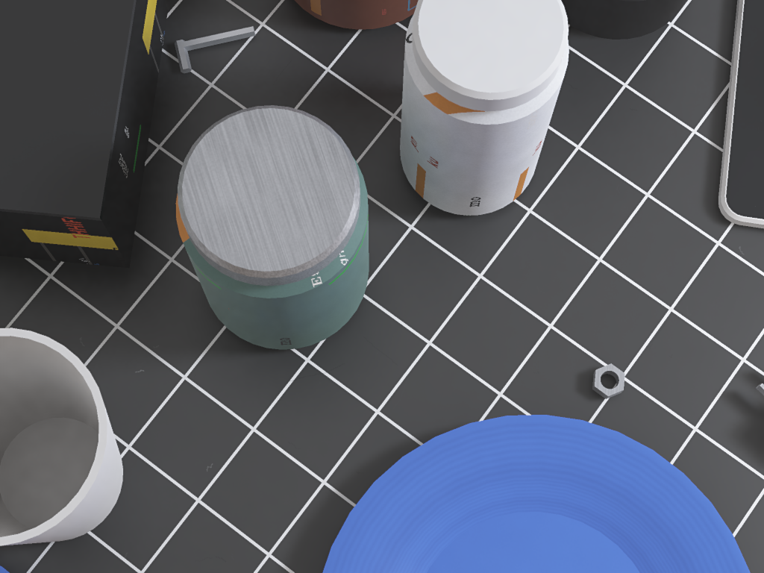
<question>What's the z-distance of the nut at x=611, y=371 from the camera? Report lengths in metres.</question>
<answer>0.639 metres.</answer>
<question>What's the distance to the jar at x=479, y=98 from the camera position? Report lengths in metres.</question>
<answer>0.534 metres.</answer>
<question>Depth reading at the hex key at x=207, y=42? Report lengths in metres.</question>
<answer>0.681 metres.</answer>
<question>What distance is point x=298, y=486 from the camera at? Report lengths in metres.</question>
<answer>0.630 metres.</answer>
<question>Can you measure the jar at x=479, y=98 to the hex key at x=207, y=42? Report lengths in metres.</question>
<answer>0.193 metres.</answer>
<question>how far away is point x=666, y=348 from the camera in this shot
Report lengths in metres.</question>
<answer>0.647 metres.</answer>
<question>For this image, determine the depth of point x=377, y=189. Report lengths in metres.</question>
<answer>0.666 metres.</answer>
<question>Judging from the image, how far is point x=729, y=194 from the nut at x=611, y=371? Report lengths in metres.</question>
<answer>0.099 metres.</answer>
